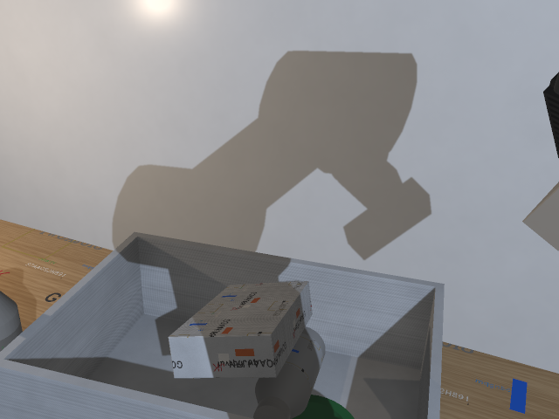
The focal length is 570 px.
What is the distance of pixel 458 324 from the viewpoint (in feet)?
2.891

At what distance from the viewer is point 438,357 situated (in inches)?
20.55

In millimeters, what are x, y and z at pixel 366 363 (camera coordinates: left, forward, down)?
(-104, 687, 185)

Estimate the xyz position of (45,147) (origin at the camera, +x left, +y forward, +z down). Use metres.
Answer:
(0.447, 1.097, -0.118)

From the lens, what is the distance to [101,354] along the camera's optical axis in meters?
0.669

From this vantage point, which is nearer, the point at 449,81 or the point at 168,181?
the point at 449,81

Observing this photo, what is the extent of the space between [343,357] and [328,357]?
0.018 metres

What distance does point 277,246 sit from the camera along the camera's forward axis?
37.96 inches

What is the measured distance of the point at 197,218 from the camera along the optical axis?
1011mm

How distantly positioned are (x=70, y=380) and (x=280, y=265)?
272 mm

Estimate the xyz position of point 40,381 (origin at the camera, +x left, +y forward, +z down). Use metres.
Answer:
(0.203, 0.486, 0.146)

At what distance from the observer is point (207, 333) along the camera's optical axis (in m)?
0.495

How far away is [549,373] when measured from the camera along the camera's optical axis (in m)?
0.688

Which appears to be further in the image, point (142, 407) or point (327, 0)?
point (327, 0)

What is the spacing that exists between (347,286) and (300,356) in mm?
137

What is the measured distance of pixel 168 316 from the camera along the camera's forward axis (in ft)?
2.471

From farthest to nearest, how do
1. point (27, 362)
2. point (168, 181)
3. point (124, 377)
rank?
point (168, 181)
point (124, 377)
point (27, 362)

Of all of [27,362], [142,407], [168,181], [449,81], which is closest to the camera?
[142,407]

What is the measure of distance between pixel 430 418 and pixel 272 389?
136 millimetres

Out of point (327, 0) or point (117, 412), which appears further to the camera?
point (327, 0)

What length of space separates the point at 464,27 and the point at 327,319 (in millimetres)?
400

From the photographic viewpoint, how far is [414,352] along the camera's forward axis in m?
0.672

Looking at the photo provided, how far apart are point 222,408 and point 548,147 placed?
513mm
